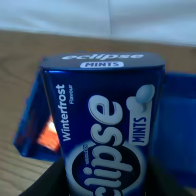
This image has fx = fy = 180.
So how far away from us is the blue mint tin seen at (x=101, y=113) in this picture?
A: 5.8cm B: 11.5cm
A
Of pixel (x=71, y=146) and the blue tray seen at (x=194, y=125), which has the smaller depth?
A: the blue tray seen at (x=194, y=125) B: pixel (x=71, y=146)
B
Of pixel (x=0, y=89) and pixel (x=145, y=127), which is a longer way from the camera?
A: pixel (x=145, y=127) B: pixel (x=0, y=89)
B
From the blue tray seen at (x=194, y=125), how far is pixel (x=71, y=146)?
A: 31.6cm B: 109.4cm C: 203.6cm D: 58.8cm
A
